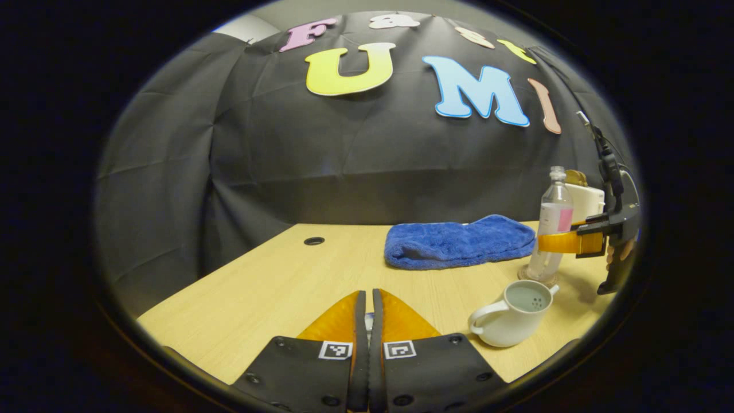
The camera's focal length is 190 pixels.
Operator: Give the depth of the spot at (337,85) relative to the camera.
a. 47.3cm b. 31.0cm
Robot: a
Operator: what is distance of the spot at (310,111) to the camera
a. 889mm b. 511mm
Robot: b
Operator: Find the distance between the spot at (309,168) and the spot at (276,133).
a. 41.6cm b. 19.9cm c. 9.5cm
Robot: b
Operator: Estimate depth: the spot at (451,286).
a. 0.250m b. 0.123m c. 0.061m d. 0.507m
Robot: a
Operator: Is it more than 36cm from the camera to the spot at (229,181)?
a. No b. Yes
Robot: b
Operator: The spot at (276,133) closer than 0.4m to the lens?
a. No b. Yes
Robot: a
